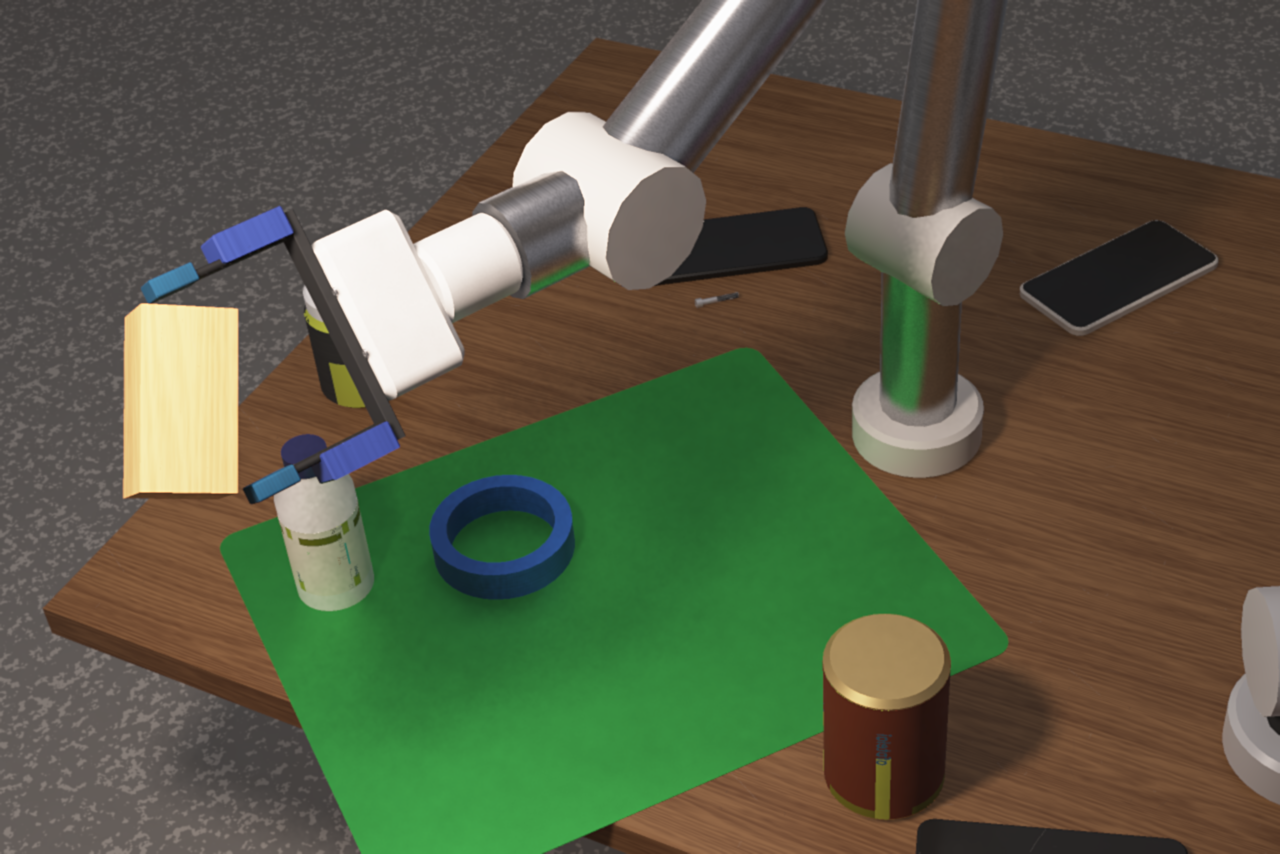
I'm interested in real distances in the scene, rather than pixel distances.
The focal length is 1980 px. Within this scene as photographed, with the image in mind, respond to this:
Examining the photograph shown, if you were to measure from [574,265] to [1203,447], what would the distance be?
59.2 cm

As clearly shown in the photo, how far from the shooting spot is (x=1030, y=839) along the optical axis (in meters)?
1.167

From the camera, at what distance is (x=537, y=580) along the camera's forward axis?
1.352 meters

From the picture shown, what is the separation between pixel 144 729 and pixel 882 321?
1.077 metres

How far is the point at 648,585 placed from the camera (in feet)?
4.444

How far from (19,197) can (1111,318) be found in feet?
6.128

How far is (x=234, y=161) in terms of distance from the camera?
2.911 m

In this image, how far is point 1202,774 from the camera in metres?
1.204

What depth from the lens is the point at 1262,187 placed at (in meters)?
1.653

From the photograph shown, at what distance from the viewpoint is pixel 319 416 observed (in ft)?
4.965

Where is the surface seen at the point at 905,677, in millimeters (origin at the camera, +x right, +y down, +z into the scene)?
(152, 144, 1134)

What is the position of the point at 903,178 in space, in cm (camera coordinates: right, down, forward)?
(17.1, -16.2, 128.6)

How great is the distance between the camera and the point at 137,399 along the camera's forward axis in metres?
0.934

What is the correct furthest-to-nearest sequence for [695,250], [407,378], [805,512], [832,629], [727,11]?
[695,250] > [805,512] > [832,629] > [727,11] > [407,378]

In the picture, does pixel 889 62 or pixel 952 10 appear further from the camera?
pixel 889 62

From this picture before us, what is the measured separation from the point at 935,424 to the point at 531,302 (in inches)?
14.58

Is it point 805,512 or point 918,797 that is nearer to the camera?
point 918,797
